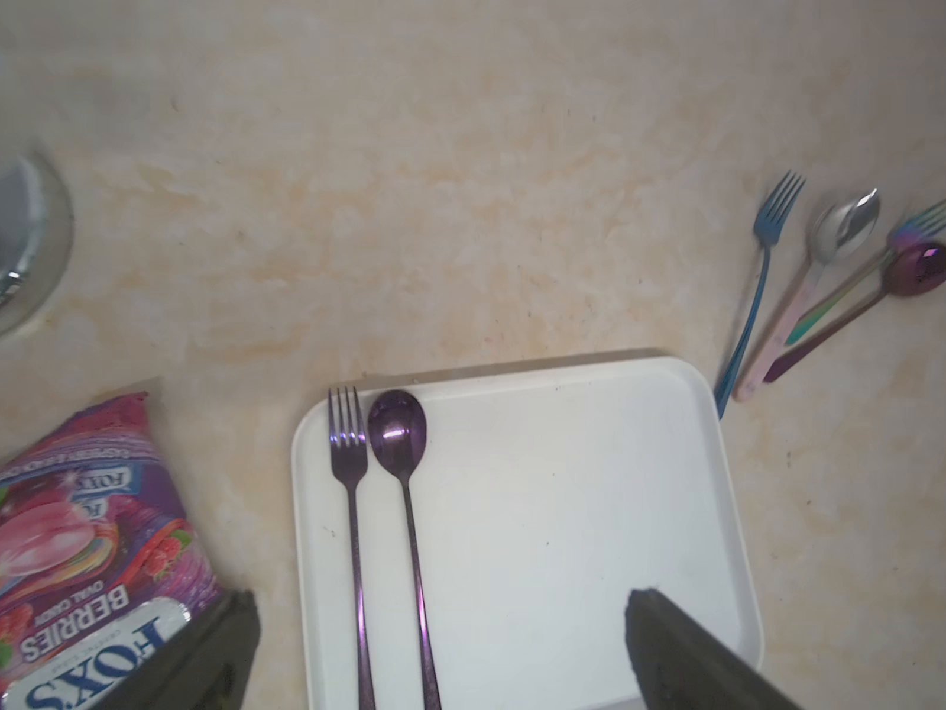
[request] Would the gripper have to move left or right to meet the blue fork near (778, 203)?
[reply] right
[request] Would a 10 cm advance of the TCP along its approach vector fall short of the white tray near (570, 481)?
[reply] Yes
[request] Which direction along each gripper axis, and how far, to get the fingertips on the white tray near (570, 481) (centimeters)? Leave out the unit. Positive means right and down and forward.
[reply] [10.2, 10.2, 15.5]
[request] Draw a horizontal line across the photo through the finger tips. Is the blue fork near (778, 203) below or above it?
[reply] Above
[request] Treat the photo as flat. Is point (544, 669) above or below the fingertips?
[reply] Below
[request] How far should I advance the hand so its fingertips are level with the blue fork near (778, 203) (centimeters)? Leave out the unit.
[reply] 30.8
